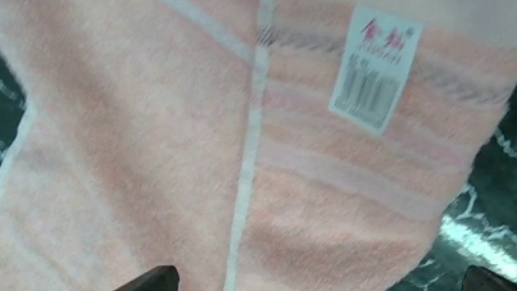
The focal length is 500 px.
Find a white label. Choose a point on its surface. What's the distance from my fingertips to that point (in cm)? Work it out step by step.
Where the fingertips would meet: at (318, 280), depth: about 14.9 cm
White label: at (376, 76), depth: about 19.5 cm
Forward = object depth - fingertip depth = 19.5 - 14.9 = 4.6 cm
Right of the fingertips: about 2.2 cm
Down from the fingertips: about -7.3 cm
Distance = sqrt(forward^2 + right^2 + down^2) = sqrt(4.6^2 + 2.2^2 + (-7.3)^2) = 8.9 cm
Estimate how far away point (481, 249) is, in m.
0.23
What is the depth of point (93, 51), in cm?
24.1
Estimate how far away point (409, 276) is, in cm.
25.4
